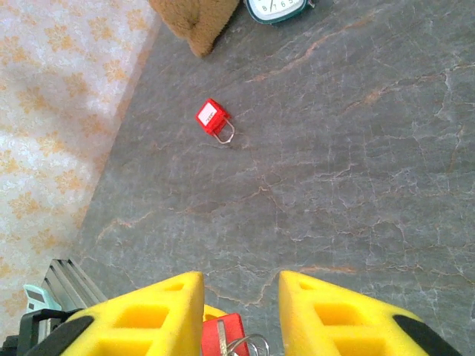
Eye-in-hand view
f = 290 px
Sliding the green clock @ (266, 11) over to the red padlock @ (211, 116) would move it in the image in this vertical direction: down.
Direction to move the gripper sideways, away from the green clock @ (266, 11): left.
